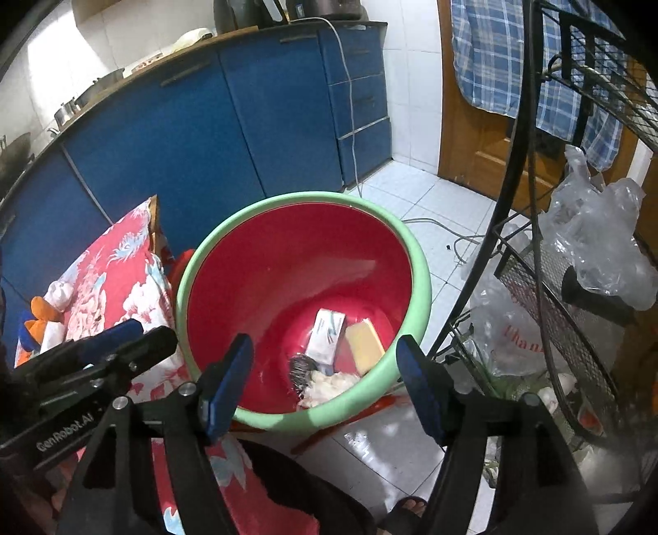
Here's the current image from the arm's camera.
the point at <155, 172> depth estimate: 50.6 cm.
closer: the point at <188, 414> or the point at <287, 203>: The point at <188, 414>.
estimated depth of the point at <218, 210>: 71.8 cm.
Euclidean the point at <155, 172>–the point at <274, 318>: 50.4 cm.
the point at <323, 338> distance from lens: 40.6 cm.
